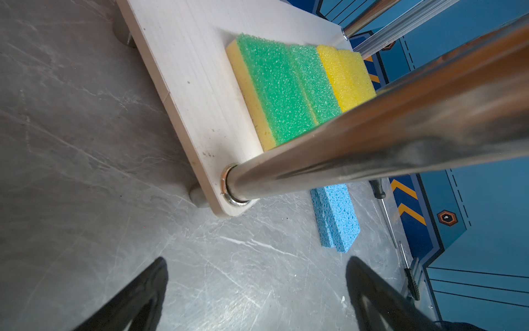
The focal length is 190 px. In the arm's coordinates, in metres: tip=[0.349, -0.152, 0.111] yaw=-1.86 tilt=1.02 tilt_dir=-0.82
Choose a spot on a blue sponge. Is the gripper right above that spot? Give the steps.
Blue sponge: at (339, 226)
Going straight down, the gripper lands at: (183, 256)
Error right in the picture ~ 0.226 m
Error up in the picture ~ 0.028 m
Picture right, in the arm's axes = (cos(yaw), sin(yaw)) = (cos(-1.86), sin(-1.86)) = (-0.285, -0.958)
Picture up, in the arm's axes = (-sin(yaw), cos(yaw)) = (0.958, -0.285)
Move = error right * picture right + error up * picture up = 0.226 * (-0.285, -0.958) + 0.028 * (0.958, -0.285) = (-0.038, -0.224) m
New position = tip + move = (0.349, -0.152) + (-0.038, -0.224) = (0.311, -0.376) m
Distance to move = sqrt((-0.038)**2 + (-0.224)**2) = 0.227 m
Lined up (within 0.02 m)? 0.227 >= 0.02, so no
